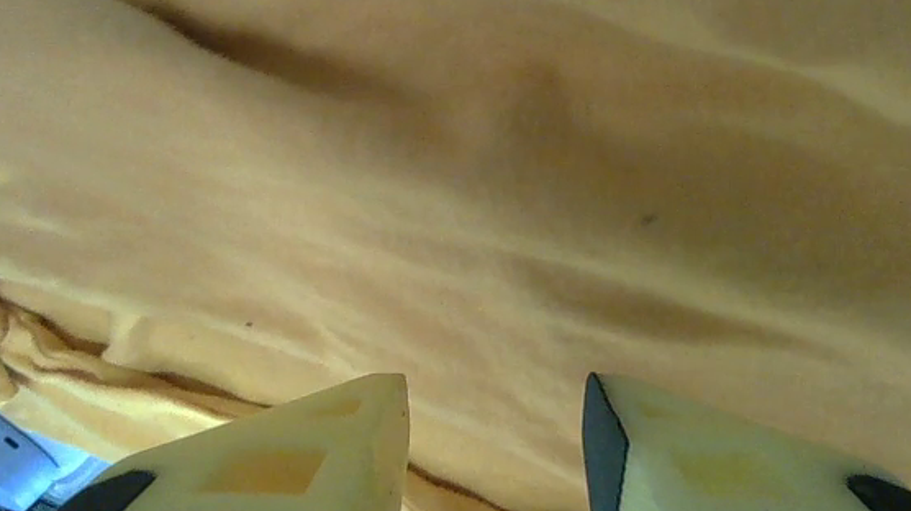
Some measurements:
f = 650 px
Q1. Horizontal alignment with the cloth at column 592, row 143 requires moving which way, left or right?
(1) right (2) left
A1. 1

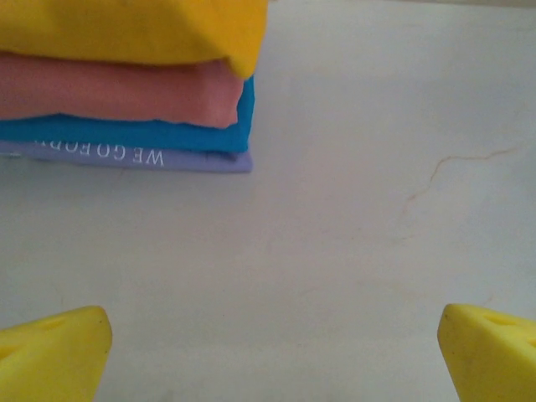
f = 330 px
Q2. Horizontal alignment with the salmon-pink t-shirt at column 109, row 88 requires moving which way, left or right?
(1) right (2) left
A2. 2

